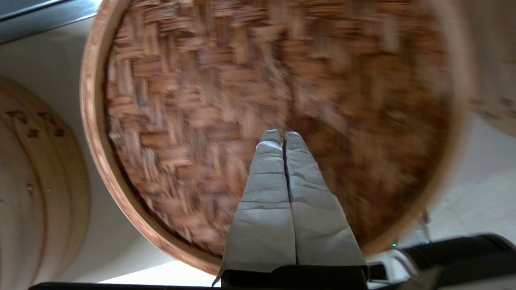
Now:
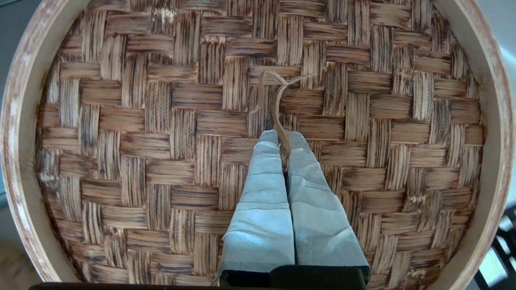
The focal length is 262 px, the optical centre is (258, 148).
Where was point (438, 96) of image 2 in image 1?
out of view
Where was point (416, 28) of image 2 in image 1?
out of view
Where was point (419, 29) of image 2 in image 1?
out of view
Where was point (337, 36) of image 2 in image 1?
out of view
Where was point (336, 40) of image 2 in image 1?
out of view
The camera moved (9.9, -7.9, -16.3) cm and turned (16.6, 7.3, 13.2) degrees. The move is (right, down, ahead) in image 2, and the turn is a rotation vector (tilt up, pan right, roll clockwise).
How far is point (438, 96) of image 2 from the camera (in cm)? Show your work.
In image 1: out of view, so can't triangulate
Depth ~ 15.7 cm
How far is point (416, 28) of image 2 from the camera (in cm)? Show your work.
In image 1: out of view, so can't triangulate
Depth ~ 15.2 cm
